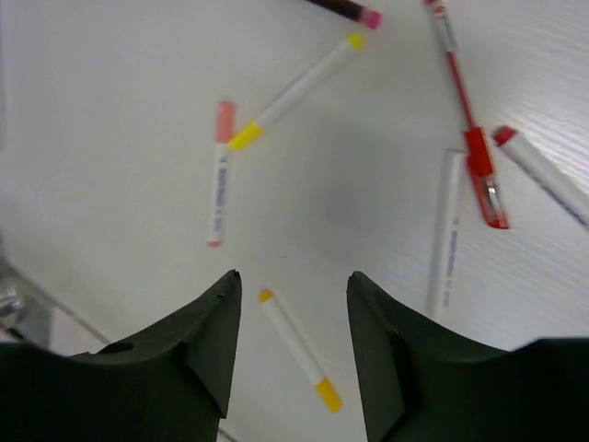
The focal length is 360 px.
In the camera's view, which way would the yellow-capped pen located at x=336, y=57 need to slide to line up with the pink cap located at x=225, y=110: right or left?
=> Left.
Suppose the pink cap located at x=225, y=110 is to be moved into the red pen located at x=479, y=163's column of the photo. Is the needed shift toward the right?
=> Yes.
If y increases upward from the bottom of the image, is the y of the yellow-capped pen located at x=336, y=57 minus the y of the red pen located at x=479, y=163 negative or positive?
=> Positive.
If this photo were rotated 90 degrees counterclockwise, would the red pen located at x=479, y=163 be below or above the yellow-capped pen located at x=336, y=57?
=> Above.
